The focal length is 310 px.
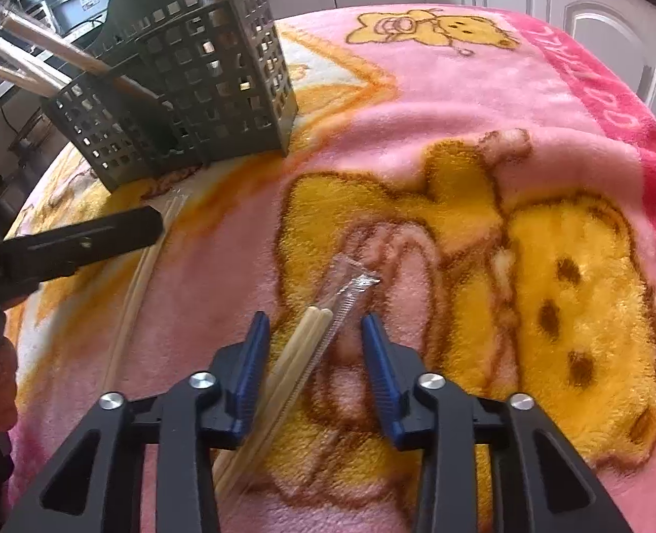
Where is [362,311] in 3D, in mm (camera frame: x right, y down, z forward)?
(14, 18, 124)

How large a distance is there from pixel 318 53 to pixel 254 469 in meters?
0.351

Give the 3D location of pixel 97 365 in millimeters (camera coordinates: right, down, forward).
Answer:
(-126, 58, 131)

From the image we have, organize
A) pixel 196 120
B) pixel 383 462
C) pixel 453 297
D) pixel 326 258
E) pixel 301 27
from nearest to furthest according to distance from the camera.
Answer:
pixel 383 462 < pixel 453 297 < pixel 326 258 < pixel 196 120 < pixel 301 27

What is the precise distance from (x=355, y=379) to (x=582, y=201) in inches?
5.92

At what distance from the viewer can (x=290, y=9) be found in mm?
977

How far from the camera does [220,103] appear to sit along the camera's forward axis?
159 mm

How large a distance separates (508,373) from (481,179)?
0.313 ft

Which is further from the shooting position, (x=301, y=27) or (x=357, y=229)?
(x=301, y=27)

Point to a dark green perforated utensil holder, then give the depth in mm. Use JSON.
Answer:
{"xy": [198, 80], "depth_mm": 143}

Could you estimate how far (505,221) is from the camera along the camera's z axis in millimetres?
131

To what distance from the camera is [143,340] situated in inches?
5.27

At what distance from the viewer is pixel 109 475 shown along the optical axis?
42 mm

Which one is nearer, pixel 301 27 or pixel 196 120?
pixel 196 120

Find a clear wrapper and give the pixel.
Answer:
[314,333]

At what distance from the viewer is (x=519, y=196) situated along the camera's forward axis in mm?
136

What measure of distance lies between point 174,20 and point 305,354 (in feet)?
0.573

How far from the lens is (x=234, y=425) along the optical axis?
0.069 metres

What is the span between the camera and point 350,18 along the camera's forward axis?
34.3 cm
